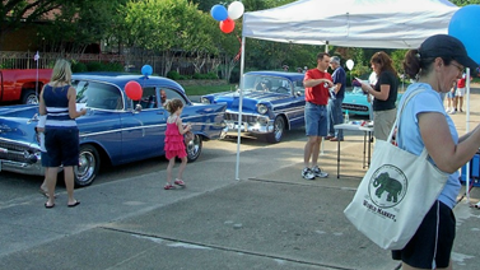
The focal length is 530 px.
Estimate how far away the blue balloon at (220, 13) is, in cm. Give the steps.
Edge pixels: (210, 12), (227, 12)
Physical size ≈ 28.6 cm
Apparent size = 227 − 210 = 17 px
Depth = focal length × physical size ÷ apparent size = 530 × 28.6 ÷ 17 = 891.6 cm
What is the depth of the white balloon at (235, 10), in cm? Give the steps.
Edge pixels: (235, 0), (235, 20)
Physical size ≈ 31.1 cm
Apparent size = 20 − 0 = 20 px
Depth = focal length × physical size ÷ apparent size = 530 × 31.1 ÷ 20 = 824.1 cm
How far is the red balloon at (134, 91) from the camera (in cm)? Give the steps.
Edge pixels: (133, 80), (133, 100)
Physical size ≈ 30.7 cm
Apparent size = 100 − 80 = 20 px
Depth = focal length × physical size ÷ apparent size = 530 × 30.7 ÷ 20 = 813.5 cm
